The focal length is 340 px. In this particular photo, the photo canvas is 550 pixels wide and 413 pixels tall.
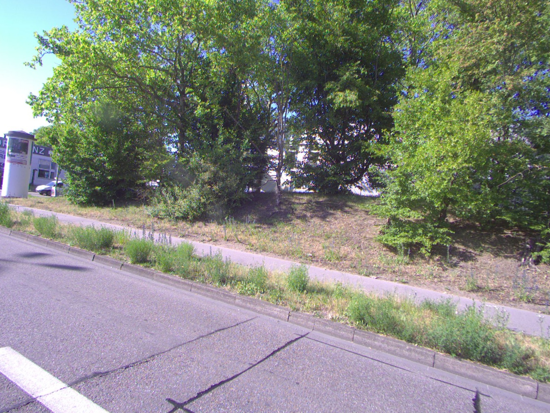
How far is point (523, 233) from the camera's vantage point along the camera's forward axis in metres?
10.6

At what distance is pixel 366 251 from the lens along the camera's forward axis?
1039 cm

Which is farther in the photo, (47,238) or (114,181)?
(114,181)

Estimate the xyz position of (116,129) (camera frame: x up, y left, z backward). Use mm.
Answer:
(3910, 8373, -17553)

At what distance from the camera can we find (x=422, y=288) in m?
8.28

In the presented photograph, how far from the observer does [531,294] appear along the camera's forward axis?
756 centimetres

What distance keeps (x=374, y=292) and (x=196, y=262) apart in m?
3.85

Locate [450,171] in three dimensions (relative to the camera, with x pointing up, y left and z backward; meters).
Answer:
(0.85, -4.37, -8.79)

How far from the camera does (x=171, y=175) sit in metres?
17.5

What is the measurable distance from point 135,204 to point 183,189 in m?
3.92

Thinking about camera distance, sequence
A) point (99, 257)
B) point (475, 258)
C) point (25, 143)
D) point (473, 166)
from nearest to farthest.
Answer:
point (99, 257) < point (473, 166) < point (475, 258) < point (25, 143)

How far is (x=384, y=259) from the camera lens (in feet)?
32.3

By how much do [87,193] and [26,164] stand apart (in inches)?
294

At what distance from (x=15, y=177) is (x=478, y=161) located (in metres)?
23.9

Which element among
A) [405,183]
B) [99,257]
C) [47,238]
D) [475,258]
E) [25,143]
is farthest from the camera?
[25,143]

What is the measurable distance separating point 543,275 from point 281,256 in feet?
21.5

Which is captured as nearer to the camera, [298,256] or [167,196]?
[298,256]

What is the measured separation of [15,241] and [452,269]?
11.7 metres

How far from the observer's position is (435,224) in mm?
11411

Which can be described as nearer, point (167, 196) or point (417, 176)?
point (417, 176)

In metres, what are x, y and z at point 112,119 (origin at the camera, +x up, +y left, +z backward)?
(4.00, 7.84, -15.98)

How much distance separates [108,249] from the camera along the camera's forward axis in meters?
8.13

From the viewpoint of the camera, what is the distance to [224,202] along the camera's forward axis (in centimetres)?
1384
